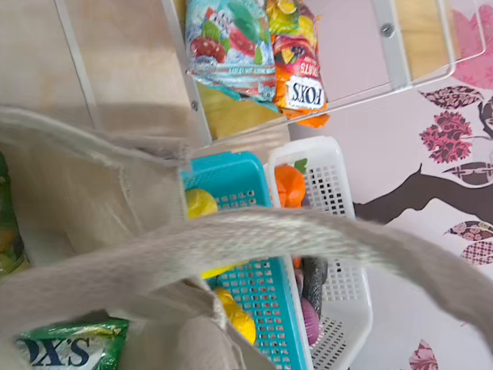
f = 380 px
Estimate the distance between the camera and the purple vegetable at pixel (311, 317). 64.4 cm
